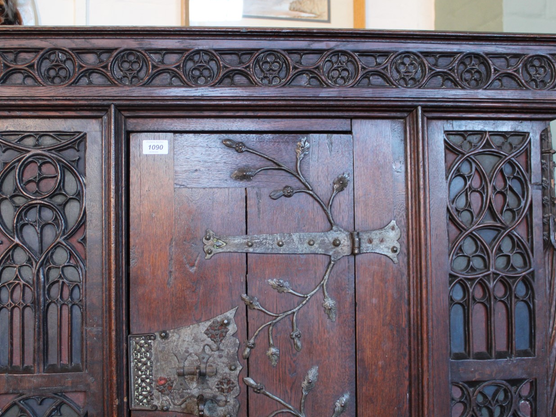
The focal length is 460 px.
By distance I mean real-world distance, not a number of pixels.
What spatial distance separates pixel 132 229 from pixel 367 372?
0.82 metres

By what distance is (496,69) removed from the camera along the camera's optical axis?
54.9 inches

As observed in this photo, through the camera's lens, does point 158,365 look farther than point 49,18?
No

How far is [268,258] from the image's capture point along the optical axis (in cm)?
137

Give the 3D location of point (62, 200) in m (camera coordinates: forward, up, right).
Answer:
(1.31, 0.02, -0.62)

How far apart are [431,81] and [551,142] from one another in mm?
475

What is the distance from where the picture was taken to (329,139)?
1.40 metres

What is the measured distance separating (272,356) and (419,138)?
776mm

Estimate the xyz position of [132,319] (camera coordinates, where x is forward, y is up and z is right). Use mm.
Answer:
(1332, -325, -427)

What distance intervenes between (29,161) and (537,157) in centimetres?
151

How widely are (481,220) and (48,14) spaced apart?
5.23 feet

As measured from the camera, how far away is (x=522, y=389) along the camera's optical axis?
140 cm

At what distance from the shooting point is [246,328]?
1.36 metres

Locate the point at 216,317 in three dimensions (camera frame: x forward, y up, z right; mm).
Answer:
(1347, -320, -181)

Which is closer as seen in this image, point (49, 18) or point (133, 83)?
point (133, 83)

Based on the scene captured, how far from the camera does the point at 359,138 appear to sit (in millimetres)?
1405

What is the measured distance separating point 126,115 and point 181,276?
499mm

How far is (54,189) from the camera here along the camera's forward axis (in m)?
1.30

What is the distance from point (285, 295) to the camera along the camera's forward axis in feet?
4.50

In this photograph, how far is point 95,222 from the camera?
1.30 metres
